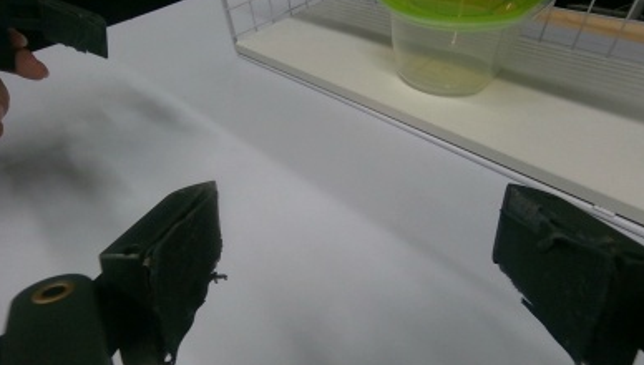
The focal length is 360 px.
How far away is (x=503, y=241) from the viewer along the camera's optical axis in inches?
3.23

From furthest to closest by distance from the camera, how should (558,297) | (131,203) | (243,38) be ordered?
(243,38), (131,203), (558,297)

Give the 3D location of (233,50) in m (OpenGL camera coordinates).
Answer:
(-0.095, 0.141, -0.386)

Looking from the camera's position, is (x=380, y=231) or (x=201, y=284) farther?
(x=380, y=231)

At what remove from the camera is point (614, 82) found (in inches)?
10.19

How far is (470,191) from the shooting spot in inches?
8.60

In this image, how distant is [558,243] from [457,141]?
0.598 feet

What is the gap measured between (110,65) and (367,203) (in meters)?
0.334

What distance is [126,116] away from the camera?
1.021 feet

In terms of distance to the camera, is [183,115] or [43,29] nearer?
[43,29]

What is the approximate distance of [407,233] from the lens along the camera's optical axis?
201 millimetres

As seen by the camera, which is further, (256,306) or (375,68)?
(375,68)

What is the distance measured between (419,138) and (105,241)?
215 mm

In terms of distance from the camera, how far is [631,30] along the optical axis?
14.77 inches

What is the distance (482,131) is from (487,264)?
93 mm

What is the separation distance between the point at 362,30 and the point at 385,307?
0.924 ft

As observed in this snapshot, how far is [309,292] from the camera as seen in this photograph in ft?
0.594

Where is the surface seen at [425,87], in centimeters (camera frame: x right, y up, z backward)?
(7.7, 7.0, -26.7)

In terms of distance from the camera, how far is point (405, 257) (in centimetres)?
19.0

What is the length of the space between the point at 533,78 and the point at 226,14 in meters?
0.276

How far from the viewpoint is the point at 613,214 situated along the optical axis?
0.192 meters

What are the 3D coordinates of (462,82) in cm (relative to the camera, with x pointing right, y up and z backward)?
(9.8, 7.0, -25.3)

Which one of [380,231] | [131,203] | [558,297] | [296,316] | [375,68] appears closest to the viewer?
[558,297]
